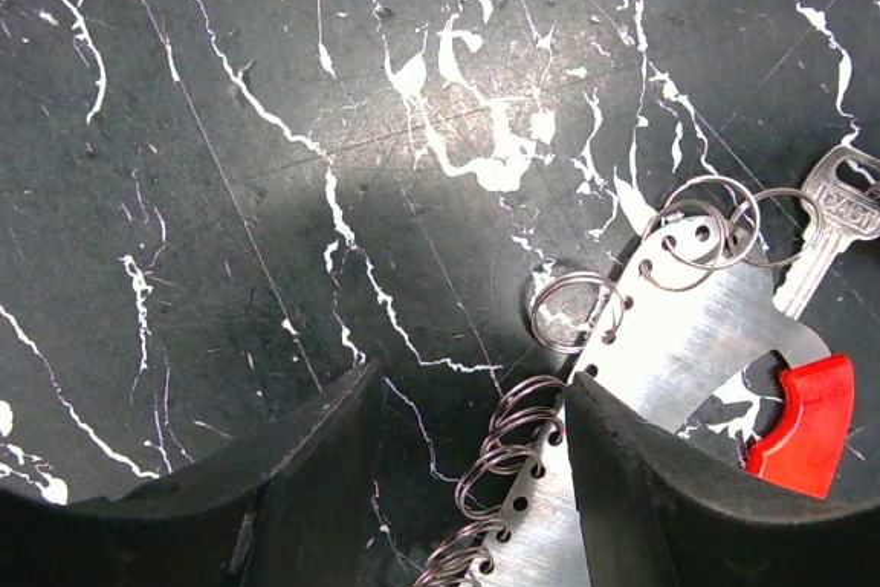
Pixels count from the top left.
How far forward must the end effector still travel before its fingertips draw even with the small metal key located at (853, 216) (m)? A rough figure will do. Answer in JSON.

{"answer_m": 0.04}

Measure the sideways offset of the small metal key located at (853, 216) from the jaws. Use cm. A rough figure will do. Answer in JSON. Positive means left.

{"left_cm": -10}

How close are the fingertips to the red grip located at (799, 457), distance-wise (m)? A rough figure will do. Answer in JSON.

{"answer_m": 0.10}

